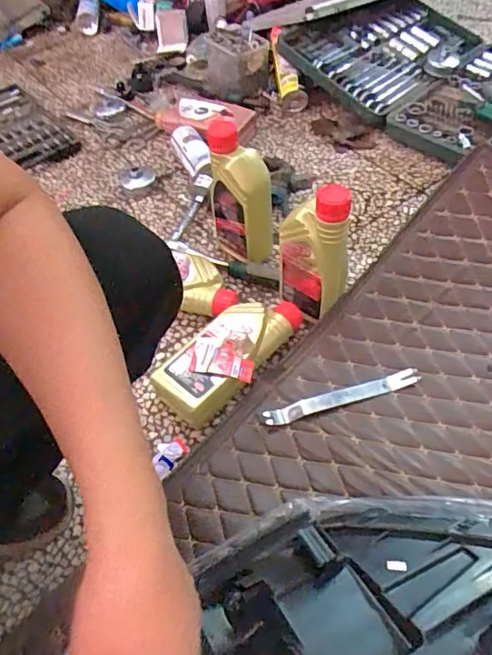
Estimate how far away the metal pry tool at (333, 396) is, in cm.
75.1
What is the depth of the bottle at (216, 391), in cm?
78.6
